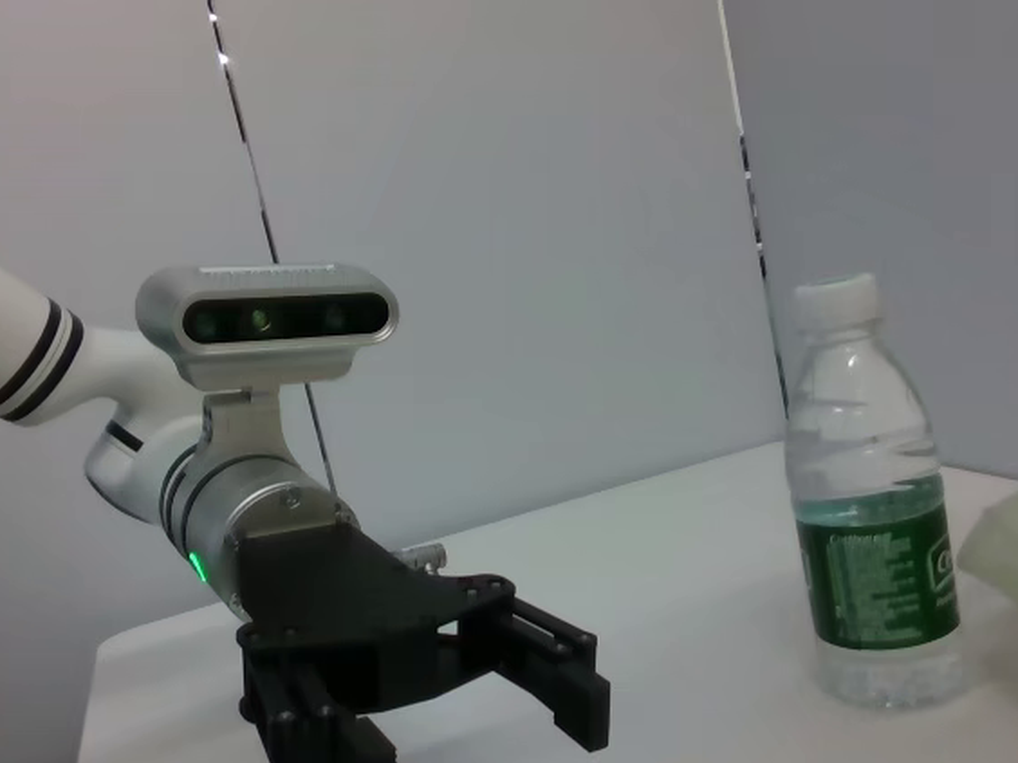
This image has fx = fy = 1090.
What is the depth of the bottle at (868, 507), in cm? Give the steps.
Actual size ≈ 17.6 cm
Edge pixels: (834, 283), (900, 707)
Apparent size = sqrt((900 - 834)^2 + (707 - 283)^2) = 429 px
Depth = focal length * actual size / apparent size = 1090 * 17.6 / 429 = 44.7 cm
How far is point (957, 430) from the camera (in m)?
0.76
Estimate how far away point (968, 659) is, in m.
0.49
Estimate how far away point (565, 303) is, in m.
0.89
